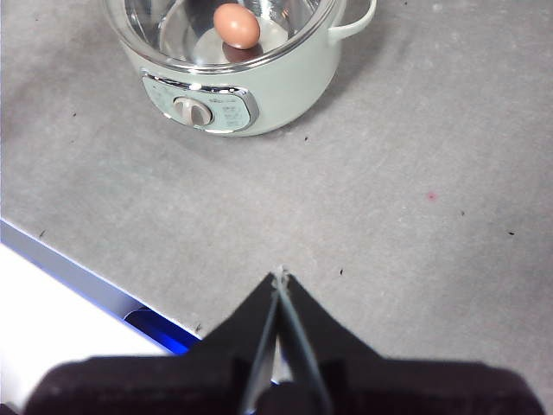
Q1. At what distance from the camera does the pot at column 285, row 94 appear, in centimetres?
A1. 40.0 centimetres.

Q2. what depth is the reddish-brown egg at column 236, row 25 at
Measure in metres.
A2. 0.421 metres.

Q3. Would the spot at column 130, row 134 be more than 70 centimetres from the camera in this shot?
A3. No.

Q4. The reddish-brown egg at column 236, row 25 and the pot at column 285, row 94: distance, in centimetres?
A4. 9.8 centimetres.

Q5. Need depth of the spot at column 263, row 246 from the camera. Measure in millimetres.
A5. 432 millimetres.

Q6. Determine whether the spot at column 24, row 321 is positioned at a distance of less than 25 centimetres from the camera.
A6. No.

